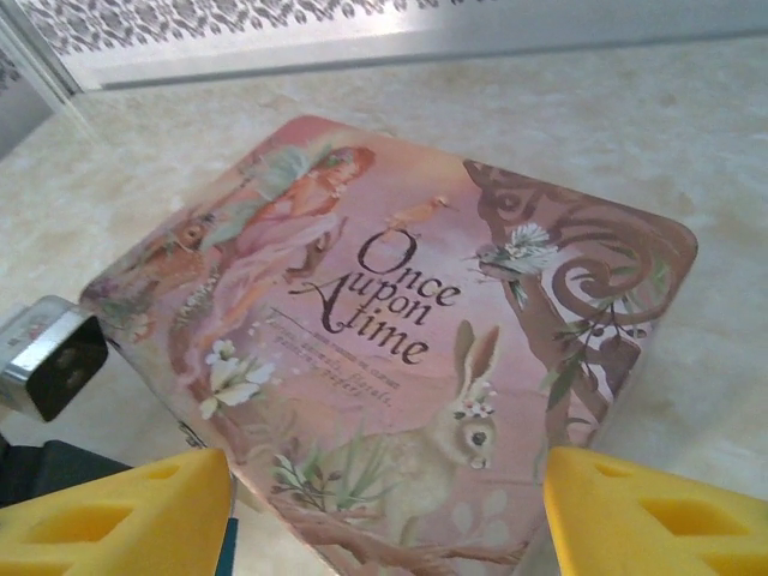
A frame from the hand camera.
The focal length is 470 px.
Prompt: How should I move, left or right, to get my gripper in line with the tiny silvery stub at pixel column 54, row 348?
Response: left

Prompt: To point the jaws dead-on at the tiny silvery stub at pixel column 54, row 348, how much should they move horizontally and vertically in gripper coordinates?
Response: left: 13.8 centimeters, then down: 3.3 centimeters

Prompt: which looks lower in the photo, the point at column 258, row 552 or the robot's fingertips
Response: the point at column 258, row 552

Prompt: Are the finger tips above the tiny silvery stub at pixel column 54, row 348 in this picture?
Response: no

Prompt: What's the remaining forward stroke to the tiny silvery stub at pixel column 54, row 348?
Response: 9.7 centimeters

